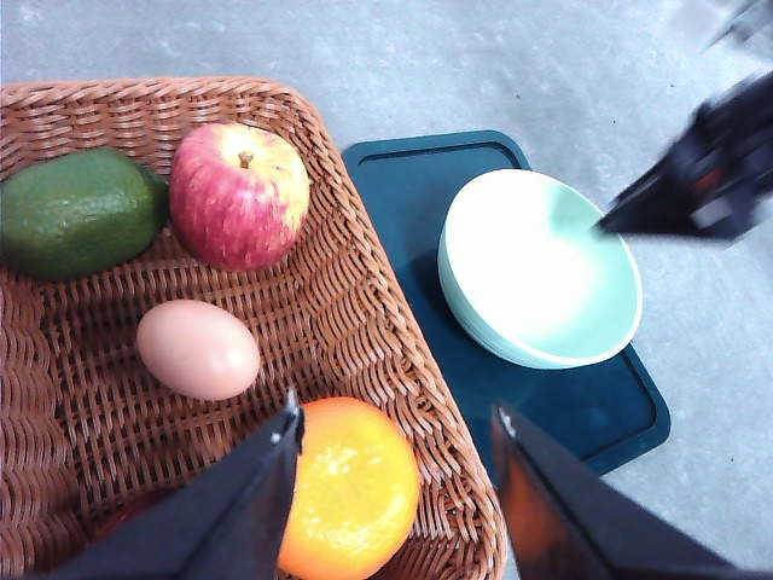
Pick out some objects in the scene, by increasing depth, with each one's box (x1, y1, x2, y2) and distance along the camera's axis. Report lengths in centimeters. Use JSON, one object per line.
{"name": "orange fruit", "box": [279, 398, 420, 580], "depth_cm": 22.9}
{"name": "green avocado", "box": [0, 147, 169, 280], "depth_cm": 24.9}
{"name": "pink egg", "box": [136, 300, 260, 400], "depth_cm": 25.3}
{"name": "brown wicker basket", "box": [0, 77, 506, 580], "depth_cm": 25.6}
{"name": "red apple", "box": [169, 123, 309, 271], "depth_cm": 26.4}
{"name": "dark blue tray", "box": [343, 130, 670, 474], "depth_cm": 37.9}
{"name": "white bowl", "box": [438, 169, 643, 369], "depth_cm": 39.6}

